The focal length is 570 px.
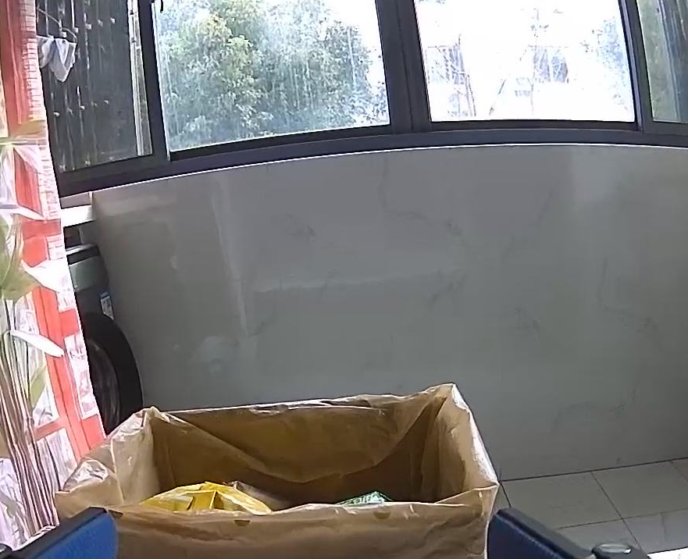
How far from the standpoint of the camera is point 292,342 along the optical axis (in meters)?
1.62

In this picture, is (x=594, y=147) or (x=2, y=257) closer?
(x=2, y=257)

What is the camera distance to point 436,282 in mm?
1577

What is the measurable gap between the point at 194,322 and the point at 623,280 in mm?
1239

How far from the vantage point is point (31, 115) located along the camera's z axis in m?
0.82

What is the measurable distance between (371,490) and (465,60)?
143.9 centimetres

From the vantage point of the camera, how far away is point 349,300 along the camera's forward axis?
1593mm

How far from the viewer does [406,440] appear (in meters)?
0.51

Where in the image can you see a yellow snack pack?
(196, 498)

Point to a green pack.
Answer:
(367, 498)

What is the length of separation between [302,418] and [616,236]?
1.32m

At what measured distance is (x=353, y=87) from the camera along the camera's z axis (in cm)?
165.1

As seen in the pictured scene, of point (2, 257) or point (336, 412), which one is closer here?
point (336, 412)

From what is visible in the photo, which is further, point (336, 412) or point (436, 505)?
point (336, 412)

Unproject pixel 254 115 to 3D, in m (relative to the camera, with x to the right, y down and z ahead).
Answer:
(-0.253, -0.488, 1.667)

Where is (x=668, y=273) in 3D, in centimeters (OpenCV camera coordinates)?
(96.2, -5.0, 154.7)

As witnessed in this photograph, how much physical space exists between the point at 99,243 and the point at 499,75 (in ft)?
4.15

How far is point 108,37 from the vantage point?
1.67m

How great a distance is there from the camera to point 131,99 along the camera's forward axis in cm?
168.6
